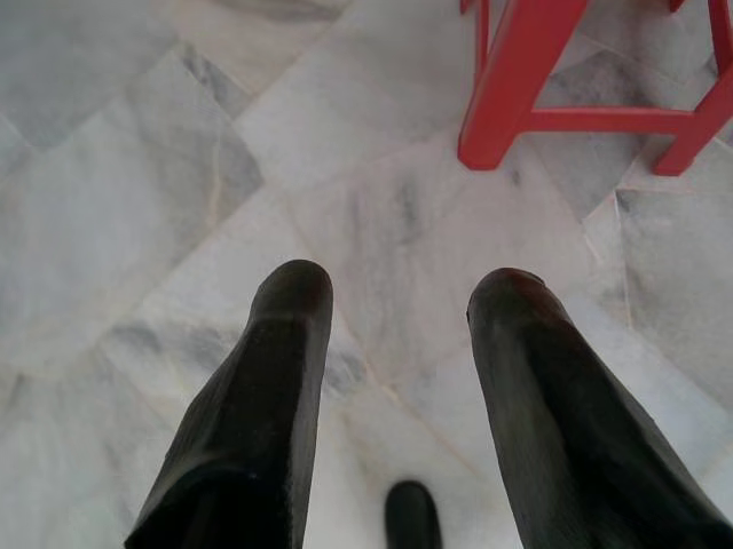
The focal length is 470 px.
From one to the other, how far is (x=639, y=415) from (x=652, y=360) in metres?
0.670

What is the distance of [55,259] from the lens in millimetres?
774

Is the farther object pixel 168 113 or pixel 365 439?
pixel 168 113

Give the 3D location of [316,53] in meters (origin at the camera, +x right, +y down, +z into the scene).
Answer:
(-0.096, -0.385, 0.811)

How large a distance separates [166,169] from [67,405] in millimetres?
400

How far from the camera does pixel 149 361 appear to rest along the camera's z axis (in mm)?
696

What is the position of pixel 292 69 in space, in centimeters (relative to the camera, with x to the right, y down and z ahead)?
(-13.7, -35.3, 80.2)

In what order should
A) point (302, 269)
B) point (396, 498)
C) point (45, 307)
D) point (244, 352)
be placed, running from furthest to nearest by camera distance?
point (45, 307)
point (396, 498)
point (302, 269)
point (244, 352)

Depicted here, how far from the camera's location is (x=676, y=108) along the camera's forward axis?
2.360ft

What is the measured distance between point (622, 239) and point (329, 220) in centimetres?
43.4

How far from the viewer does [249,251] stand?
0.713 metres

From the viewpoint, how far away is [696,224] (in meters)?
0.675

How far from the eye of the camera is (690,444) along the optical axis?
600 mm

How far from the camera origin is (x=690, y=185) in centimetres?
69.1

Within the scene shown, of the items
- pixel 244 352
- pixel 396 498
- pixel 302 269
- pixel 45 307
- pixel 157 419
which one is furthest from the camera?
pixel 45 307

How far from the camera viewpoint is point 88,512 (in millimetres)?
651

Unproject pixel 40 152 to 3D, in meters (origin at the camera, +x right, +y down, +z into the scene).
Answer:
(-0.598, -0.217, 0.833)

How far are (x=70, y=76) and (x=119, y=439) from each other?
66.3 cm

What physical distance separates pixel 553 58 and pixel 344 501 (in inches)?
23.48

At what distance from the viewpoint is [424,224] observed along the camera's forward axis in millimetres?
699

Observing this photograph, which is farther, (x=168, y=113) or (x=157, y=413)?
(x=168, y=113)

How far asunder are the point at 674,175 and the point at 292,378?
799 millimetres
